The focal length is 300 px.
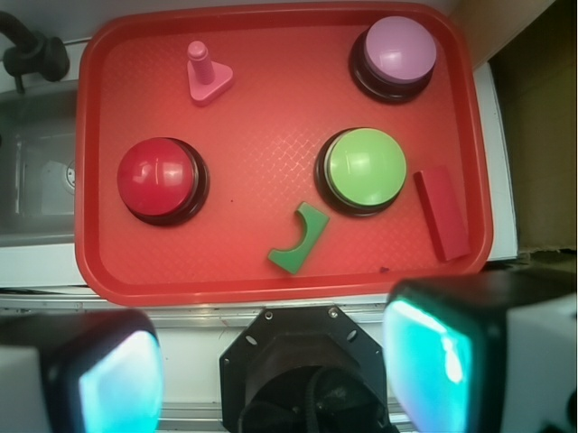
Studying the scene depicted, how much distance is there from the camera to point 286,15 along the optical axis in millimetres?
301

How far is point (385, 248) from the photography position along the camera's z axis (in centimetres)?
29.6

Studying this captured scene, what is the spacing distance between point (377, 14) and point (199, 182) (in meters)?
0.260

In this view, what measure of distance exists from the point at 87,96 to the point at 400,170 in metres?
0.317

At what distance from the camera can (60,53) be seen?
0.291 metres

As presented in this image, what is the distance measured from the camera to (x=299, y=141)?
11.87 inches

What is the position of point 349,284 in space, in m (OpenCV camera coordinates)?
(0.071, 0.060, 0.281)

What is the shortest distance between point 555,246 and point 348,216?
217 mm

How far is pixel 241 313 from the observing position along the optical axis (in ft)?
0.942

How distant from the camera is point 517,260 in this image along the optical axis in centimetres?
31.0

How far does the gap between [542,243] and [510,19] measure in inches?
8.87

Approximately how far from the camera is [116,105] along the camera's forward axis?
30.0cm

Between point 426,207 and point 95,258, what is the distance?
0.331 metres

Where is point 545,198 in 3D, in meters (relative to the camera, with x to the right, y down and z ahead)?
(0.282, -0.024, 0.287)

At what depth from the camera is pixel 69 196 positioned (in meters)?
0.294

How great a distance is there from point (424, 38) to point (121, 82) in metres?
0.311

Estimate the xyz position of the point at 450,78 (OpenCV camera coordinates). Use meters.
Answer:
(0.192, -0.157, 0.311)

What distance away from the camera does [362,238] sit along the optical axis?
0.971 feet
